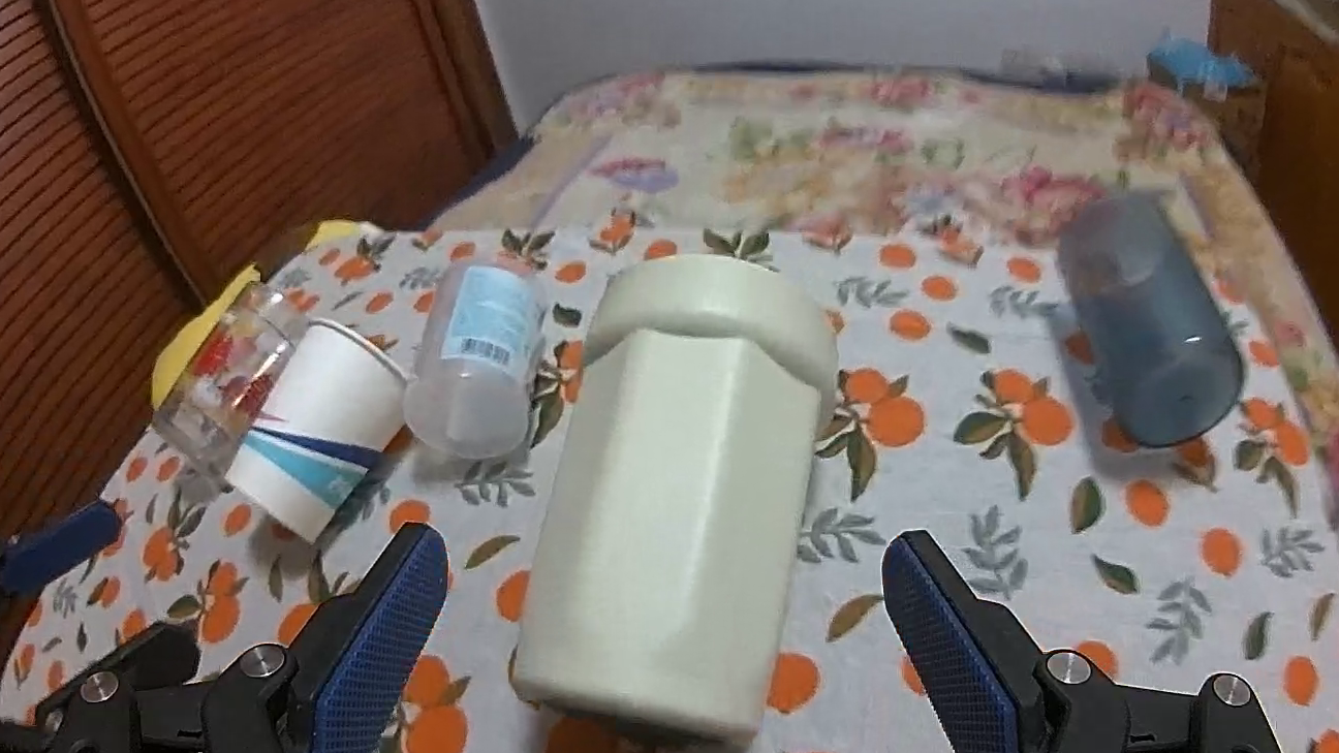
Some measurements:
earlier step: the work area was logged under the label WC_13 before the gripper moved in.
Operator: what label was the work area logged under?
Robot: it was logged under WC_13.
Operator: Planning a pinch grasp on the object located at (683, 503): how wide is it? Roughly is fine.
Robot: I'd say 71 mm.
Operator: Between the object located at (683, 503) and the object located at (1148, 338), how far is it? Roughly is fine.
Robot: Estimated: 184 mm.
Operator: How much distance separates the camera from the object located at (1148, 338)? Roughly is fine.
Robot: Maybe 187 mm.
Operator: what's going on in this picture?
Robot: a gripper is reaching toward a big cream-colored container lying on a fruit-print cloth, with a paper cup and some clear and dark containers around it.
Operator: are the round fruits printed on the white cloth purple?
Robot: no, the fruits printed on the white cloth are orange.
